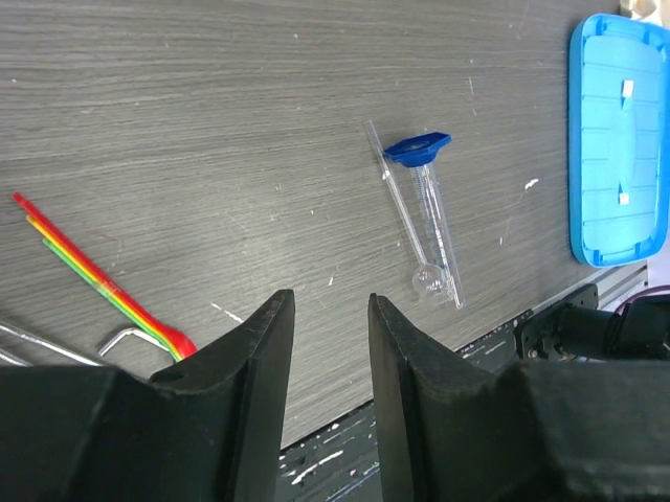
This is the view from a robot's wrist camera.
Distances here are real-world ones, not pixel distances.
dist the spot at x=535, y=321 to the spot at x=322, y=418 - 305 mm
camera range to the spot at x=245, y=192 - 286 mm
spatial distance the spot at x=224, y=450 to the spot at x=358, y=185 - 297 mm
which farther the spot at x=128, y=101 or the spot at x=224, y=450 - the spot at x=128, y=101
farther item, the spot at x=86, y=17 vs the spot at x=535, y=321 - the spot at x=535, y=321
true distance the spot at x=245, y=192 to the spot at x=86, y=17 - 132 mm
